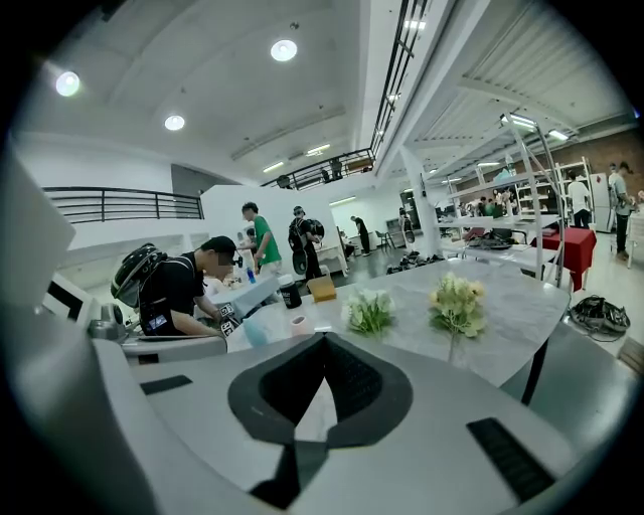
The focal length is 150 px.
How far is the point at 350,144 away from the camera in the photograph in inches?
190.13

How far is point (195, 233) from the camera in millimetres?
3625

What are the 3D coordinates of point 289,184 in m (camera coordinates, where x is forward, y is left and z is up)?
(5.018, 1.312, 2.683)

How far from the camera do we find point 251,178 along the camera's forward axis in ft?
17.13

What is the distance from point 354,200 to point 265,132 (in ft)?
13.26

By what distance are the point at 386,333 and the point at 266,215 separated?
3973mm

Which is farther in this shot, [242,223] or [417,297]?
[242,223]

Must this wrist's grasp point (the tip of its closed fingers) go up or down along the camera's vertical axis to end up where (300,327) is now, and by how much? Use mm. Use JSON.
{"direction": "down", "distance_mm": 89}

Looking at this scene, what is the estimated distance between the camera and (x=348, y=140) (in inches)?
187.40

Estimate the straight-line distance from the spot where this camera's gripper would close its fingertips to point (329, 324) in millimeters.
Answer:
410

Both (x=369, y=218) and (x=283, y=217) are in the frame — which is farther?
(x=369, y=218)

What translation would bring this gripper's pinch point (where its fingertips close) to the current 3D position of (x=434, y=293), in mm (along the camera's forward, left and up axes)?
(280, -323, -45)

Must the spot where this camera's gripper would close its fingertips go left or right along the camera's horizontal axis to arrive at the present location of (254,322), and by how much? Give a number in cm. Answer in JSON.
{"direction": "left", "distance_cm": 20.4}

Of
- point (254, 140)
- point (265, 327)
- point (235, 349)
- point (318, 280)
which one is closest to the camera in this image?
point (235, 349)

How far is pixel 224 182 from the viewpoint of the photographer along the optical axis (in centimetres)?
486.2

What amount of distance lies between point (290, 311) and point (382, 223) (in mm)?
5101

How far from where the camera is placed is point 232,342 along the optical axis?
0.50m

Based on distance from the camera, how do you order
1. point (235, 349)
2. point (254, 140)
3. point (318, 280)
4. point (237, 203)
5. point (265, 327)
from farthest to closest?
1. point (254, 140)
2. point (237, 203)
3. point (318, 280)
4. point (265, 327)
5. point (235, 349)

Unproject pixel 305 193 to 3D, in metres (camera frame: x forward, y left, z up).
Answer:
(3.738, 0.538, 1.717)

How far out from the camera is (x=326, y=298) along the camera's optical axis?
2.322 feet

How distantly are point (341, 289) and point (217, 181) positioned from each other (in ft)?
21.17

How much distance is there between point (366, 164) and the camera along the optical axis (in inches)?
183.39

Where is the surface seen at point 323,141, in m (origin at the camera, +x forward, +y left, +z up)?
(4.755, 0.098, 4.348)

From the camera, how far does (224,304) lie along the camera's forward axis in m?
1.14

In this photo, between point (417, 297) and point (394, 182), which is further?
point (394, 182)

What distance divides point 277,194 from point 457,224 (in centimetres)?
391.8

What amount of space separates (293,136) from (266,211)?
3371 mm
